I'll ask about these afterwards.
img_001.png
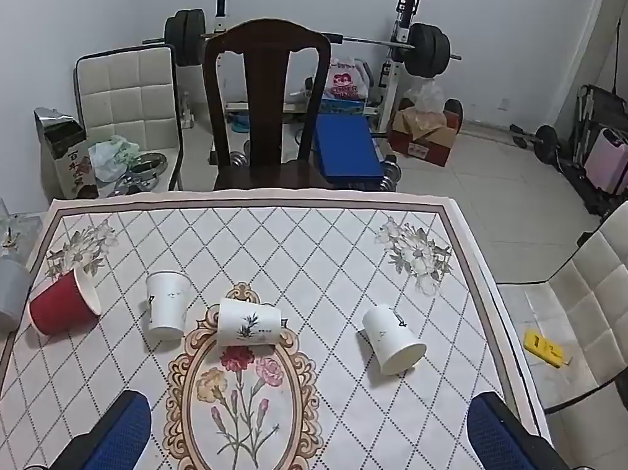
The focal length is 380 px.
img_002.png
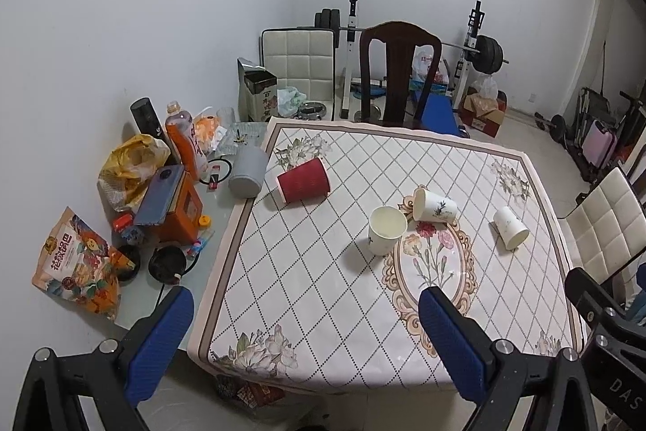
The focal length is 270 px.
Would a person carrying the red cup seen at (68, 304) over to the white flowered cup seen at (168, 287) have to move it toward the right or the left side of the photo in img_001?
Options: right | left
right
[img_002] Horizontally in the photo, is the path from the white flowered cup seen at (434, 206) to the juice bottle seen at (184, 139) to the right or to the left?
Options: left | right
left
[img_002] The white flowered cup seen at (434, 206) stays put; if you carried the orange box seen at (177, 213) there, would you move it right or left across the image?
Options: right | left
right
